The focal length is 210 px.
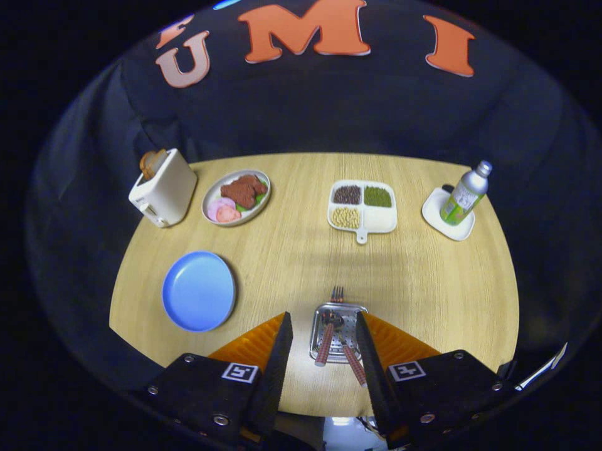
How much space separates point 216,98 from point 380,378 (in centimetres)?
84.9

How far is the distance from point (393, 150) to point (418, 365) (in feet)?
2.295

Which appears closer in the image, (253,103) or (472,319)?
(472,319)

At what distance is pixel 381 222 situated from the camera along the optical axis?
0.410 metres

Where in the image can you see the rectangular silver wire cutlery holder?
(345, 332)

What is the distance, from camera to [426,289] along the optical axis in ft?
1.014

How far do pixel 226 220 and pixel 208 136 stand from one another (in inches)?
21.20

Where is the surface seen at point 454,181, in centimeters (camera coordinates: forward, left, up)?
(46.2, -43.8, 15.4)

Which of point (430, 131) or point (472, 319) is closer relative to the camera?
point (472, 319)

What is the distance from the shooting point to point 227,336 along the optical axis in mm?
326

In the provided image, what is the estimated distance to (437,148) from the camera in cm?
52.9

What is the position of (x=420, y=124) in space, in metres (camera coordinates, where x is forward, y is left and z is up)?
(0.474, -0.350, 0.363)

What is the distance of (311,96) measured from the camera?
497 mm

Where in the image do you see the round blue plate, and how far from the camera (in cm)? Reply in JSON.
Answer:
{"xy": [199, 291], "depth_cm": 38.7}

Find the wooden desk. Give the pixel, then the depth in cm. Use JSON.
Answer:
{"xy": [419, 282], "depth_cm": 32.2}

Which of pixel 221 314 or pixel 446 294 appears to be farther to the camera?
pixel 221 314

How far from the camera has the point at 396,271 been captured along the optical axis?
346 mm

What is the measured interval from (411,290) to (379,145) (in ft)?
1.736

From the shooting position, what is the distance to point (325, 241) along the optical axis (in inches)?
16.47

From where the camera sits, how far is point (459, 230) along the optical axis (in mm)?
359
